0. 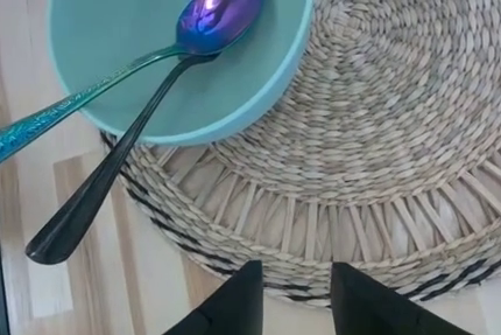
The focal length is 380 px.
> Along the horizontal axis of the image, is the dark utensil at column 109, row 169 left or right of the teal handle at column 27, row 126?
right
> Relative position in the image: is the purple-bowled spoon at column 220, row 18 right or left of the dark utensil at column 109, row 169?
right
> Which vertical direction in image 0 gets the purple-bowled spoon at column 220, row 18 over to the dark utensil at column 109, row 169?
down
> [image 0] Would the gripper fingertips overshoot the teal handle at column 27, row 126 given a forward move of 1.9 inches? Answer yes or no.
no
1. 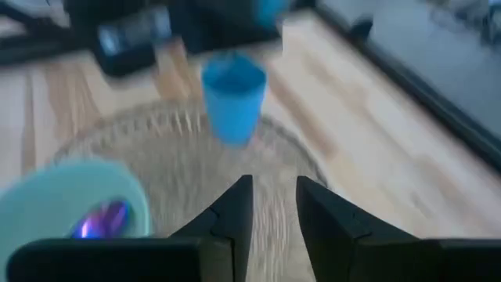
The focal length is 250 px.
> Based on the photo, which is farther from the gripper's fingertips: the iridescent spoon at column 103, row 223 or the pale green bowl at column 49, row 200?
the pale green bowl
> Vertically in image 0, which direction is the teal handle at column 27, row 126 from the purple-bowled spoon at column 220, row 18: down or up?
down
